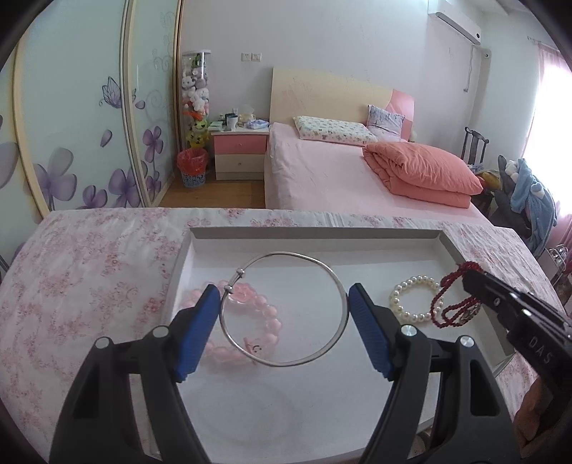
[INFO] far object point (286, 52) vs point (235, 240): point (286, 52)
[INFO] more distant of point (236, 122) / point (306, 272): point (236, 122)
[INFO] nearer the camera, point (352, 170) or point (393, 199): point (393, 199)
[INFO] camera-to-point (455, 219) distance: 0.947 m
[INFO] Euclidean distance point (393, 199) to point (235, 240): 1.020 m
